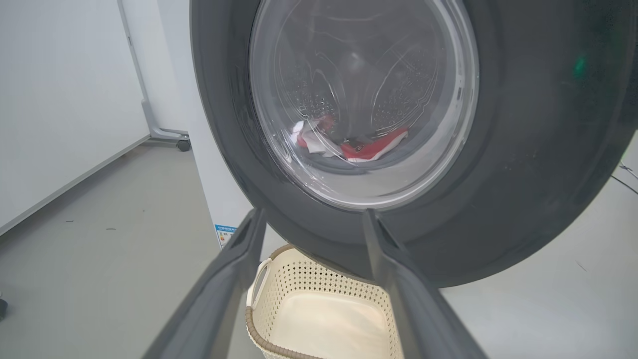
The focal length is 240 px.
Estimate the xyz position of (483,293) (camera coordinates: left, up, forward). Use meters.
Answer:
(-0.394, -0.244, 0.576)

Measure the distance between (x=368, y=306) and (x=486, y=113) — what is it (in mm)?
435

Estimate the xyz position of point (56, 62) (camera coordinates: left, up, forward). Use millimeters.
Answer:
(803, 397, 689)

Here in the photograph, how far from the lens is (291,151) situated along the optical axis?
432 millimetres

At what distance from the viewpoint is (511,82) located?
0.909 feet

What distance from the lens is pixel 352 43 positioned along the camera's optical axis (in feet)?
1.184

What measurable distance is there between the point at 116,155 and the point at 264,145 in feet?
3.036

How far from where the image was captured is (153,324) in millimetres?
495

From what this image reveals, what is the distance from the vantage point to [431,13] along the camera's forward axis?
30.3 centimetres

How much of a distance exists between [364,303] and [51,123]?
3.446ft

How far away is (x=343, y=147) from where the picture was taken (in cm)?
45.2

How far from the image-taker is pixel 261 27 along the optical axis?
13.53 inches

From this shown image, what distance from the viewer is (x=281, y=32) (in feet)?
1.164

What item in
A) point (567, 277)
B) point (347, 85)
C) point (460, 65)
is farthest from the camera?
point (567, 277)

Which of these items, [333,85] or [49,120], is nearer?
[333,85]

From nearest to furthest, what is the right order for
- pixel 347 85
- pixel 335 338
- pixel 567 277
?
pixel 347 85, pixel 335 338, pixel 567 277

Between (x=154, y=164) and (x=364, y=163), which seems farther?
(x=154, y=164)

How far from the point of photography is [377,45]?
1.163ft

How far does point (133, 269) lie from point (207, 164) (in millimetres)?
386

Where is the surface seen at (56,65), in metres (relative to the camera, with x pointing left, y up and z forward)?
(0.806, 0.390, 0.692)

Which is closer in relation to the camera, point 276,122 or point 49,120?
point 276,122

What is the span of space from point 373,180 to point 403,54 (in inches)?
8.03

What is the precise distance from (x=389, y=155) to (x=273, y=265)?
0.301 meters
